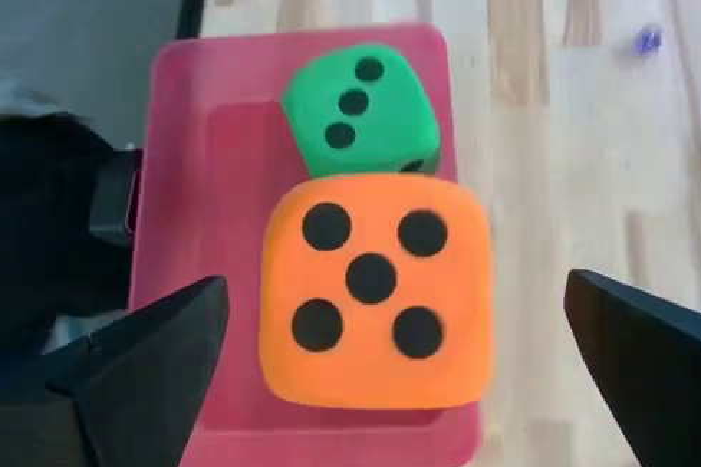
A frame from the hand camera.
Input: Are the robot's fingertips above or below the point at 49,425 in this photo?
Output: Above
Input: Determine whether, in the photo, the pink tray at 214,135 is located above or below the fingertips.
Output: Above
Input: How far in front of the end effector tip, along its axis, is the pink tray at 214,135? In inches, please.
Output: 10.0
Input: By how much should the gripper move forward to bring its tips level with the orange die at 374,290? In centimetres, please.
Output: 4.1
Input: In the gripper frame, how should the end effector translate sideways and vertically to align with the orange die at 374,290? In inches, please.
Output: 0.3 left, 0.8 down
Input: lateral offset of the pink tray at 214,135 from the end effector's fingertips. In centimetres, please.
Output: 12.3 left
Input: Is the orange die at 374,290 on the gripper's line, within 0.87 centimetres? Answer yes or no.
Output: No
